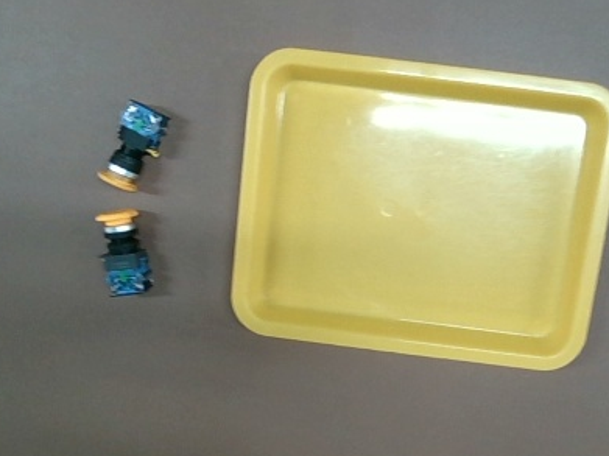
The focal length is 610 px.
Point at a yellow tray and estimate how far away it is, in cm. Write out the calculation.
Pixel: (424, 201)
Edges: (242, 188), (605, 231)
Size in the image = sqrt((605 - 242)^2 + (231 - 188)^2) = 366 px
Real size: about 33.2 cm
Depth = focal length * real size / size in the image = 610 * 33.2 / 366 = 55.3 cm
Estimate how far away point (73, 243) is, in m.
0.60
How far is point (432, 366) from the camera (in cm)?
59.2
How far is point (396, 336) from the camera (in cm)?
56.9
